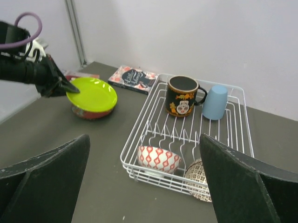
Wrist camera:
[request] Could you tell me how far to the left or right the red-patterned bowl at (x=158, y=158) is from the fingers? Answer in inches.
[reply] 1.0 inches right
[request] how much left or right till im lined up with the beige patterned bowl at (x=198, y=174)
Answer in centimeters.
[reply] 11.3 centimeters right
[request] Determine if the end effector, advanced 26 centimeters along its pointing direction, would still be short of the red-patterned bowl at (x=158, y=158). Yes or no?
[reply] no
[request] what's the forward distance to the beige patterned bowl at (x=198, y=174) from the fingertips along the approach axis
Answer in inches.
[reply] 2.9 inches
